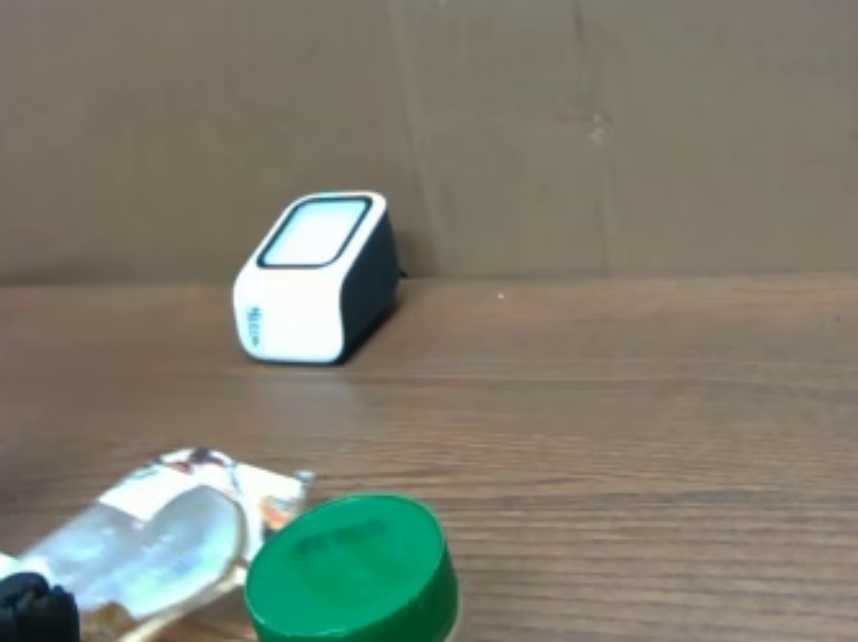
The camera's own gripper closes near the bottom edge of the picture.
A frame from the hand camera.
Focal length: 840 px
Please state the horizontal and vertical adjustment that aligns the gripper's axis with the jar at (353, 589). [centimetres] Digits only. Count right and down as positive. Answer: -4.7, 11.1
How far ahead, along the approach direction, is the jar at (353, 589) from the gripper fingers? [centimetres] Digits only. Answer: 12.5
